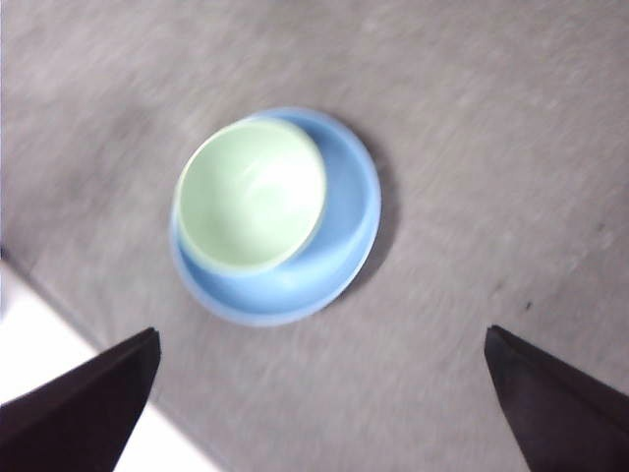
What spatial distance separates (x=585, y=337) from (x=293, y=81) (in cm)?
33.9

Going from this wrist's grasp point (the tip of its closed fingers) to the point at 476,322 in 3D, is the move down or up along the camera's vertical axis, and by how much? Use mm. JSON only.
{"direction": "down", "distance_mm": 38}

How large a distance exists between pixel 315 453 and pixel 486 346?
278 millimetres

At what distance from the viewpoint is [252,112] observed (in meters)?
0.451

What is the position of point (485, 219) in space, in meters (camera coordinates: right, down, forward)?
(0.131, -0.012, 0.357)

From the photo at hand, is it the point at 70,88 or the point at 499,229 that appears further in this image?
the point at 70,88

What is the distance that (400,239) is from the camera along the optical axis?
0.374 m

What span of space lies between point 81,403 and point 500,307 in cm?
31.2

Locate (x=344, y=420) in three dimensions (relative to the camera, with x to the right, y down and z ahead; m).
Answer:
(0.018, 0.148, 0.354)

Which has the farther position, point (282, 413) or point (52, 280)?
point (52, 280)

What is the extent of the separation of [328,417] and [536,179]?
0.827ft

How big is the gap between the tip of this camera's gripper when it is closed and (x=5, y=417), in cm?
7.3

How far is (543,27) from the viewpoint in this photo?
37.9cm

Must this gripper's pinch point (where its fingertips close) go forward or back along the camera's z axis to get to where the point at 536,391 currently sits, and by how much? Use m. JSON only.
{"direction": "back", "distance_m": 0.026}

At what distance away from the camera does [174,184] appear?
45.8 centimetres

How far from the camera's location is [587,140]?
34.9cm

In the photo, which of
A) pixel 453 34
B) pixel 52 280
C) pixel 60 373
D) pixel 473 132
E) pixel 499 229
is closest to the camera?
pixel 499 229

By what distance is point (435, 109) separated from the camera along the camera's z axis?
1.285 feet

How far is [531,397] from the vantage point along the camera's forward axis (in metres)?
0.099

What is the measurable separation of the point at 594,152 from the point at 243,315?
0.309 metres

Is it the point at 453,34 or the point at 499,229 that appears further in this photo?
the point at 453,34

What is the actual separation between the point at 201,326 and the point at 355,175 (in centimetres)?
19.9

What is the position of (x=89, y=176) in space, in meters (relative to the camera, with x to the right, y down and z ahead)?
(-0.257, -0.065, 0.493)

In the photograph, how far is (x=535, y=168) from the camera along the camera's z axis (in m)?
0.355

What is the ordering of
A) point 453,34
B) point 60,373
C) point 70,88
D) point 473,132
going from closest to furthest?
point 473,132, point 453,34, point 60,373, point 70,88

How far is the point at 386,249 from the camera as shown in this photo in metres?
0.376

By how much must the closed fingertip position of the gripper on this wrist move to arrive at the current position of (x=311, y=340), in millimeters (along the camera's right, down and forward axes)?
(-11, 61, 253)
